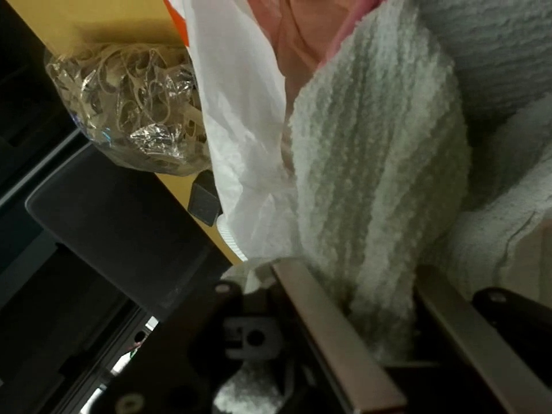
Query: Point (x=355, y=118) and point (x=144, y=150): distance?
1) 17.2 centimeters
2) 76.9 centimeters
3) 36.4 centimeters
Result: 3
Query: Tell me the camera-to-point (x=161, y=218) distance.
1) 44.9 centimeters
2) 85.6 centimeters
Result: 2
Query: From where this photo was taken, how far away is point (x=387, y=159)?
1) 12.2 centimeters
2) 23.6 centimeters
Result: 1
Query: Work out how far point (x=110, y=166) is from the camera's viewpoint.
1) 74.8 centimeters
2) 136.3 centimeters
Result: 1
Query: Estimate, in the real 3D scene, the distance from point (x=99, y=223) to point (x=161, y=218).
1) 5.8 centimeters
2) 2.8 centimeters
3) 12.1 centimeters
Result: 3
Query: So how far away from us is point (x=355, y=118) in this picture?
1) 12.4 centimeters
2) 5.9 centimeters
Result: 1
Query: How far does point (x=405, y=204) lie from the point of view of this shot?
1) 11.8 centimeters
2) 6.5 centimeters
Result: 1
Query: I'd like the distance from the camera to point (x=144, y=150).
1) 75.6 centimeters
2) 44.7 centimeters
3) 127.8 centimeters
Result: 2
